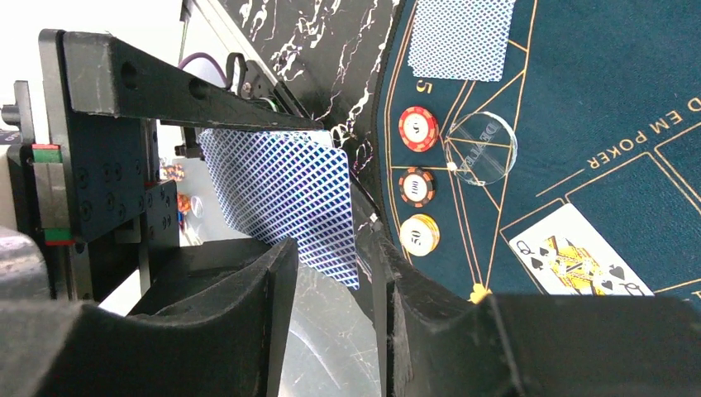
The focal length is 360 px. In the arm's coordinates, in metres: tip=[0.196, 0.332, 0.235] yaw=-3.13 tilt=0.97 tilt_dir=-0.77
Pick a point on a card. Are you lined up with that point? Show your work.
Card: pixel (575, 265)
Going straight down, the gripper lands at: (352, 237)
Error right in the picture ≈ 0.047 m
Error up in the picture ≈ -0.065 m
Picture right, in the arm's axes = (cos(yaw), sin(yaw)) = (cos(-3.13), sin(-3.13)) = (-1.000, -0.012)
Picture up, in the arm's axes = (-sin(yaw), cos(yaw)) = (0.012, -1.000)
Move = error right * picture right + error up * picture up = 0.047 * (-1.000, -0.012) + (-0.065) * (0.012, -1.000) = (-0.048, 0.064) m
Goal = tip + move = (0.196, 0.332) + (-0.048, 0.064) = (0.148, 0.396) m
Distance to move = sqrt((-0.048)^2 + 0.064^2) = 0.080 m
Lined up (within 0.02 m)? 0.080 >= 0.02, so no
